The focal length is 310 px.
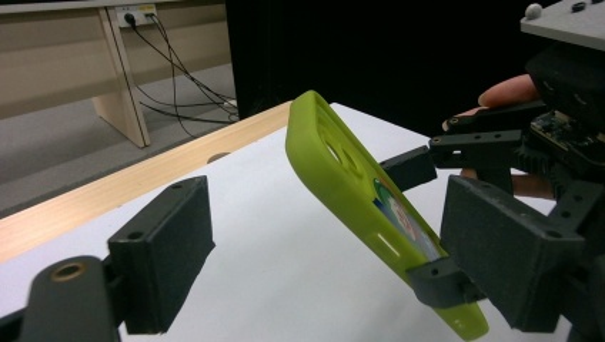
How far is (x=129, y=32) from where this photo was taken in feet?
4.392

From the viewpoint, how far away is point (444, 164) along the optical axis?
194 millimetres

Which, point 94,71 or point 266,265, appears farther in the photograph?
point 94,71

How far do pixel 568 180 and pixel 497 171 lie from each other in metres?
0.046

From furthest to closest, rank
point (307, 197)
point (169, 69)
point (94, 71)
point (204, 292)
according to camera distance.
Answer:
1. point (169, 69)
2. point (94, 71)
3. point (307, 197)
4. point (204, 292)

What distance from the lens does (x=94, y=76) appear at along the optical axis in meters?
1.338

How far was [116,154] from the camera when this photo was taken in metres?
1.593

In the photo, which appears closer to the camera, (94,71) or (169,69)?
(94,71)

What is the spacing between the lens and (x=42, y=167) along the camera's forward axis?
58.55 inches

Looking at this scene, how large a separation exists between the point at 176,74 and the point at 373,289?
1606 mm

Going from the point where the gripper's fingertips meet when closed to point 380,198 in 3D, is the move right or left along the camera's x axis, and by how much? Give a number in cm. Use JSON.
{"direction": "right", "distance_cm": 2.9}

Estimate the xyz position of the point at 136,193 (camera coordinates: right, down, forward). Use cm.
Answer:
(-20.8, 2.7, 38.8)

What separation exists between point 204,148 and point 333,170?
1.311 feet

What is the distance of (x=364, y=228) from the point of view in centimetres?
12.2

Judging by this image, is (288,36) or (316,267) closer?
(316,267)

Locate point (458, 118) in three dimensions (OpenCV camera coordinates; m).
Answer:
(0.101, -0.034, 0.199)

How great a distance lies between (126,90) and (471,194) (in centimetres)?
166.5

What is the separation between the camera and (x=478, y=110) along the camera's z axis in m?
0.191

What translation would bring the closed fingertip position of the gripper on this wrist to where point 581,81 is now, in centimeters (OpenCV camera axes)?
(9.6, -4.1, 0.2)

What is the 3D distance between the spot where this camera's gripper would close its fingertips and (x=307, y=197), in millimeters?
254

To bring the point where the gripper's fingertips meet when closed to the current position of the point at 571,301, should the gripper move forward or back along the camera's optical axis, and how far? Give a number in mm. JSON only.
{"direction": "back", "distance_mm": 54}

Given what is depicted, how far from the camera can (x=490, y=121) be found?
185 millimetres

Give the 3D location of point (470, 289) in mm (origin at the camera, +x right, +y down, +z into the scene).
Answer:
(70, 49, 128)

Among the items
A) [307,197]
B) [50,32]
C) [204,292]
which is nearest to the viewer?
[204,292]

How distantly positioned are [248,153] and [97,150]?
1554 mm

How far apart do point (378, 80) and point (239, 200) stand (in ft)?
3.113

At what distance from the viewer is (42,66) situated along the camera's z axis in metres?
1.191
